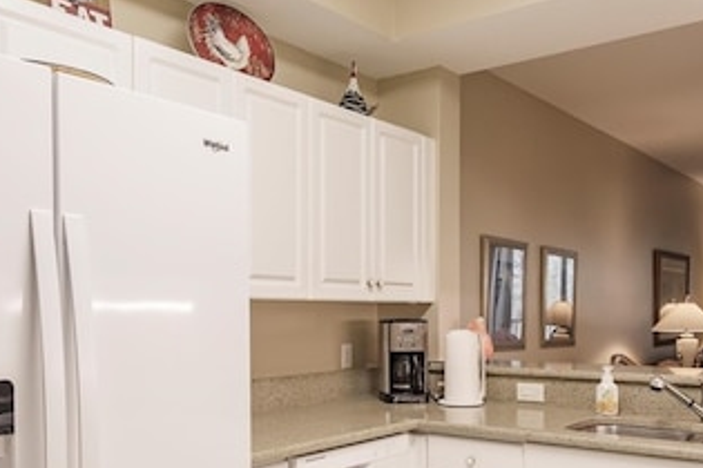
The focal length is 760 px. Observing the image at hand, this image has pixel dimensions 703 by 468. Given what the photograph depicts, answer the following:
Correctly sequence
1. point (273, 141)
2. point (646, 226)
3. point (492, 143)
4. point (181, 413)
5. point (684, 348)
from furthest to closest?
point (646, 226) → point (684, 348) → point (492, 143) → point (273, 141) → point (181, 413)

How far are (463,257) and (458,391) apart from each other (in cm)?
112

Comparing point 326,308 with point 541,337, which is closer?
point 326,308

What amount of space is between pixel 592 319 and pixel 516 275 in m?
1.33

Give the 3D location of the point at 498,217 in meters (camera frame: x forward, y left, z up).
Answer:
(4.30, -0.83, 0.08)

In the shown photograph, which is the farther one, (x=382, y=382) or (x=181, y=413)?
(x=382, y=382)

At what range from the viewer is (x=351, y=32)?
10.2ft

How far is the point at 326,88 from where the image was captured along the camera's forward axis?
3425 mm

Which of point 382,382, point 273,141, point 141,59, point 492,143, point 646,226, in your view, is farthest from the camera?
point 646,226

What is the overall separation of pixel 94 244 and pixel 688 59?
379 cm

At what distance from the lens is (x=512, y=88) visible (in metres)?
4.56

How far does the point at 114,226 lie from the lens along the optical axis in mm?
1450

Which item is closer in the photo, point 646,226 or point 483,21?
point 483,21

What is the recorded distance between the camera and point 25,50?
197 cm

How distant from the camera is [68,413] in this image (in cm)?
130

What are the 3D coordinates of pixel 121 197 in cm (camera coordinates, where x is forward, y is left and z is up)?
(147, 44, 7)

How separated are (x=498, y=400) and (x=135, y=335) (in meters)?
2.06

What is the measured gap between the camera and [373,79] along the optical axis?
369 cm

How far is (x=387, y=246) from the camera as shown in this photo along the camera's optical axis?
3.15 metres

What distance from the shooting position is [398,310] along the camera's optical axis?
141 inches

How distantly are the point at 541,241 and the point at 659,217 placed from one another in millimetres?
2614

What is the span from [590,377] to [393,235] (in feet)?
3.21

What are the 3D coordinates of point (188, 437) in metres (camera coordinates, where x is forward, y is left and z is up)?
(1.53, 0.34, -0.42)
